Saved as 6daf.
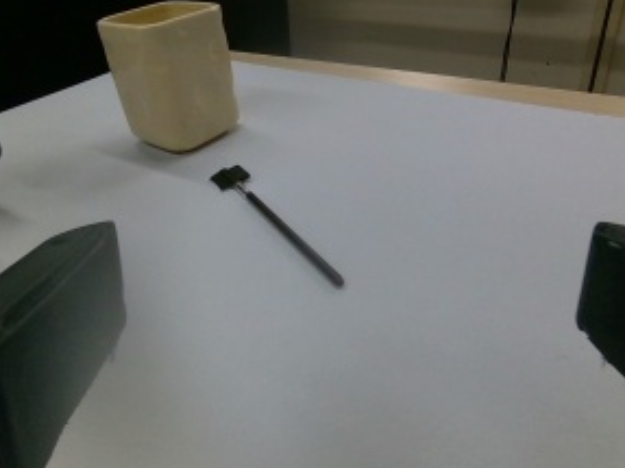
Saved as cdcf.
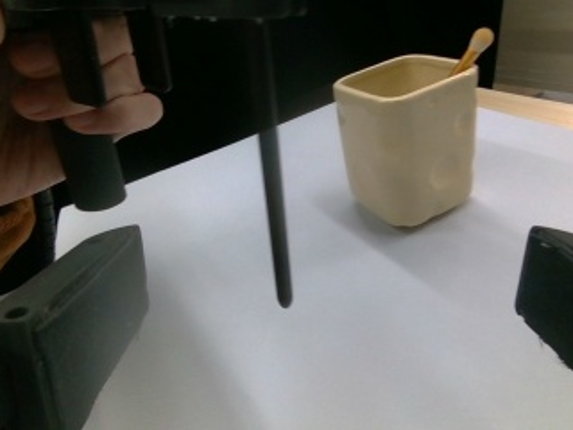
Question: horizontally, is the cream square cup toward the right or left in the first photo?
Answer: Left

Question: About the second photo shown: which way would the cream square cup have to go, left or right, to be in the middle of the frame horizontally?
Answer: Left

